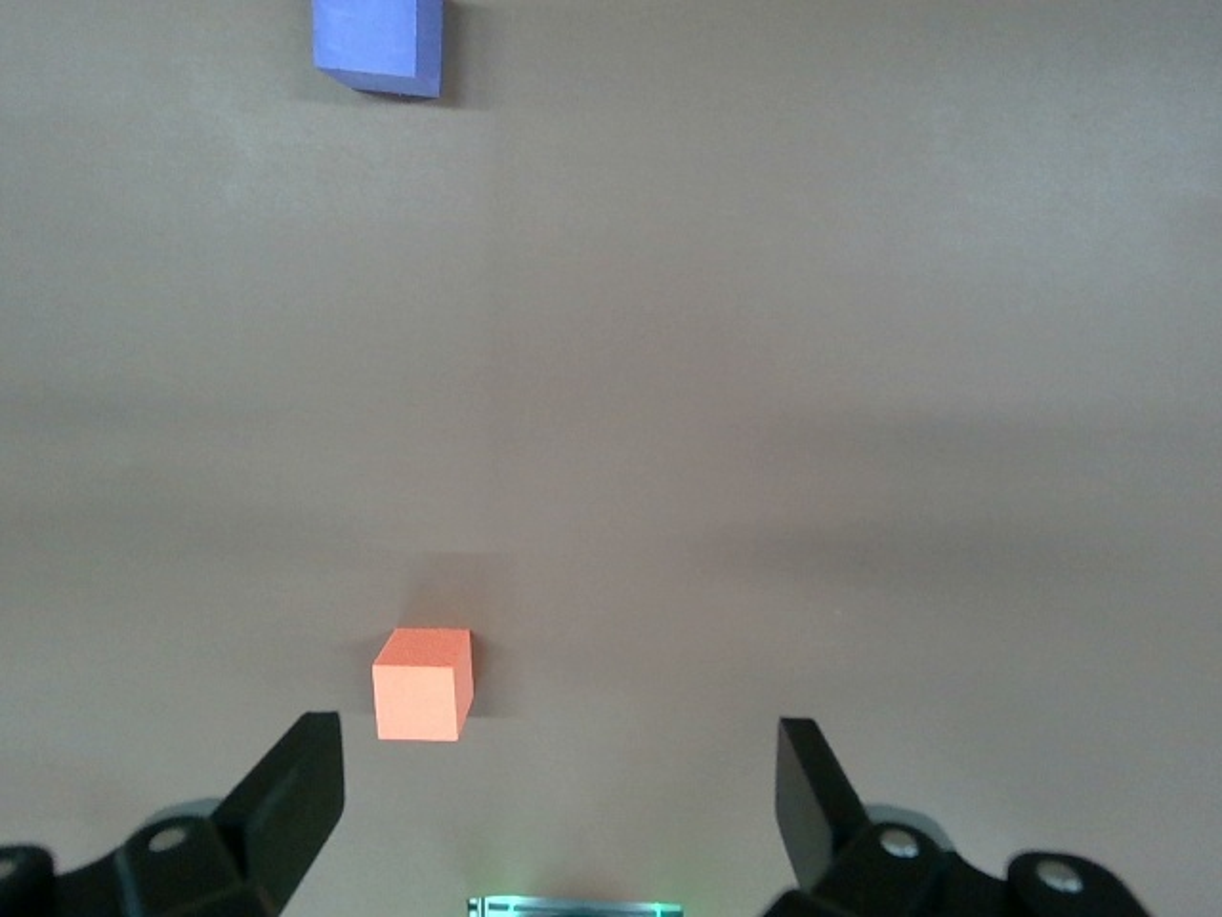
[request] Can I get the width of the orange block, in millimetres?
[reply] 74 millimetres
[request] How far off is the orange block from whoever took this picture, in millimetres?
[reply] 540 millimetres
